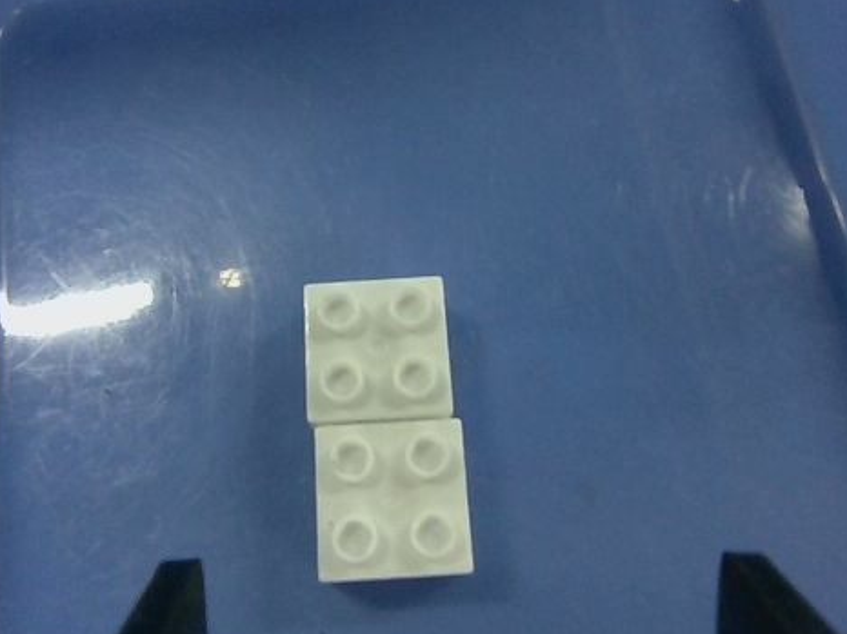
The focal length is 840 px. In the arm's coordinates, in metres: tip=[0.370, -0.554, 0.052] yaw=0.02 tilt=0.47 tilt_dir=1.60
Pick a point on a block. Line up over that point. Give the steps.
Block: pixel (393, 480)
Where the gripper would land: (454, 583)
Error right in the image ≈ -0.013 m
Error up in the image ≈ 0.021 m
Image right, in the arm's axes = (cos(yaw), sin(yaw)) = (cos(0.02), sin(0.02)) = (1.000, 0.020)
Image up, in the arm's axes = (-sin(yaw), cos(yaw)) = (-0.020, 1.000)
Move = error right × image right + error up × image up = -0.013 × (1.000, 0.020) + 0.021 × (-0.020, 1.000) = (-0.013, 0.021) m
Goal = tip + move = (0.370, -0.554) + (-0.013, 0.021) = (0.357, -0.533) m
Distance to move = √((-0.013)² + 0.021²) = 0.025 m
Lined up before the move (within 0.02 m)? 0.025 ≥ 0.02, so no
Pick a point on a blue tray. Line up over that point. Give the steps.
Blue tray: pixel (635, 89)
Where the gripper would land: (454, 583)
Error right in the image ≈ 0.057 m
Error up in the image ≈ 0.129 m
Image right, in the arm's axes = (cos(yaw), sin(yaw)) = (cos(0.02), sin(0.02)) = (1.000, 0.020)
Image up, in the arm's axes = (-sin(yaw), cos(yaw)) = (-0.020, 1.000)
Move = error right × image right + error up × image up = 0.057 × (1.000, 0.020) + 0.129 × (-0.020, 1.000) = (0.054, 0.130) m
Goal = tip + move = (0.370, -0.554) + (0.054, 0.130) = (0.424, -0.424) m
Distance to move = √(0.054² + 0.130²) = 0.141 m
Lined up before the move (within 0.02 m)? 0.141 ≥ 0.02, so no
